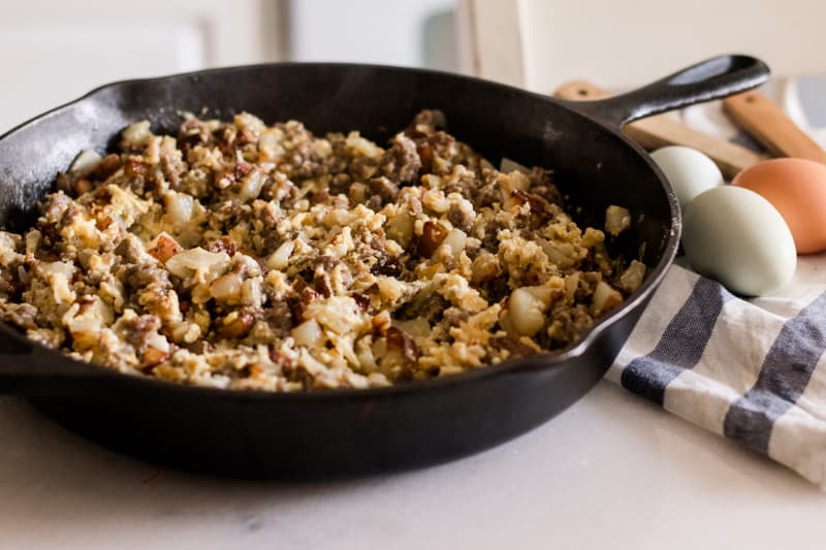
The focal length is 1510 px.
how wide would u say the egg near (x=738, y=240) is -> 45 mm or so.
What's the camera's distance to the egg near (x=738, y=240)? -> Around 705 mm.
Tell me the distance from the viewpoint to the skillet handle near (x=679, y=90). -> Maybe 760 mm.
